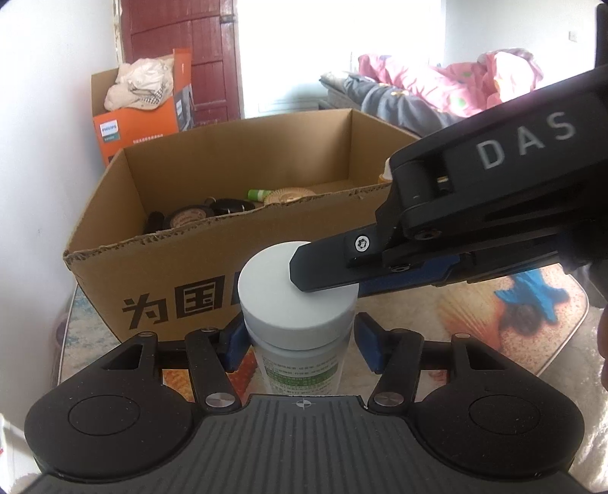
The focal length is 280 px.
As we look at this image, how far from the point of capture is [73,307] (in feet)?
0.735

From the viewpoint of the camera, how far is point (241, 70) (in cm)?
160.6

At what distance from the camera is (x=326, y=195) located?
0.526 feet

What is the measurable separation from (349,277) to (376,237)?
1.8 centimetres

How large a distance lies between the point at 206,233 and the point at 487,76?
0.929 metres

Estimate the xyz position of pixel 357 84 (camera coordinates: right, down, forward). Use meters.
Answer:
(0.183, -0.591, 0.879)

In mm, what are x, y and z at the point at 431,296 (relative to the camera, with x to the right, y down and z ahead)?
(117, 42, 244)

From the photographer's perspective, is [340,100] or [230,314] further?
[340,100]

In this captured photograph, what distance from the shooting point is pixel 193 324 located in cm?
18.6

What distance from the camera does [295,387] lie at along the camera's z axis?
12.3 centimetres

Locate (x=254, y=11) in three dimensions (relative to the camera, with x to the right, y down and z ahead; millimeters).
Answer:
(-338, -1560, 1348)

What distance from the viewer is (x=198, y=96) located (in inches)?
64.53

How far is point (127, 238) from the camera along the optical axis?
0.234 m

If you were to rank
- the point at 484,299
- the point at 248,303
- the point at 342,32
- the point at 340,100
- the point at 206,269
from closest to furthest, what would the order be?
the point at 248,303
the point at 206,269
the point at 484,299
the point at 340,100
the point at 342,32

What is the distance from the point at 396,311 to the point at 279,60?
1952 millimetres

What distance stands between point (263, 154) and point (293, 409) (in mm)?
331

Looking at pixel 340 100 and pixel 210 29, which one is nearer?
pixel 340 100

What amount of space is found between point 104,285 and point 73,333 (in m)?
0.138

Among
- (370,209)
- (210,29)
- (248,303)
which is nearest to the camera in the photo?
(248,303)

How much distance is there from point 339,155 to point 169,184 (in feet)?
0.761

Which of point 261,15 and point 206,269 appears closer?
point 206,269

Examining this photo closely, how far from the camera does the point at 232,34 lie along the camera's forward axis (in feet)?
4.660

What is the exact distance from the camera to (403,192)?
5.7cm
